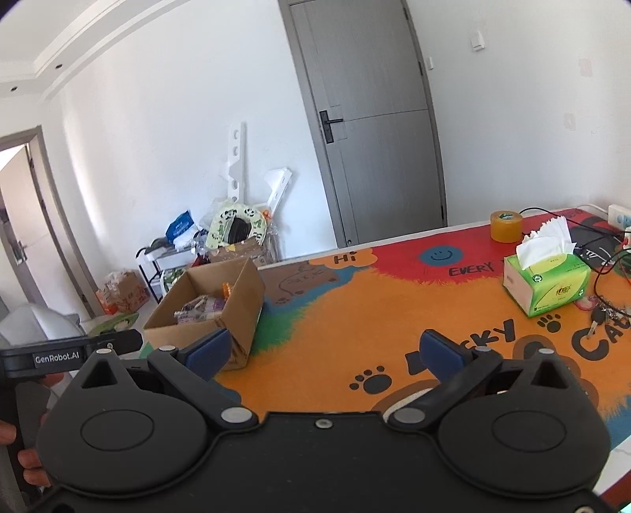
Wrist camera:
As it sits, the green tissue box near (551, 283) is 6.6 cm tall.
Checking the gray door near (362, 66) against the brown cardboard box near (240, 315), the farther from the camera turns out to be the gray door.
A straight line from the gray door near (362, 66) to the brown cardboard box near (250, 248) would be 142.1 cm long.
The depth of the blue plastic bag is 204.8 cm.
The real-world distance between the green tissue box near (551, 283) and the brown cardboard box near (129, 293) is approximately 279.8 cm.
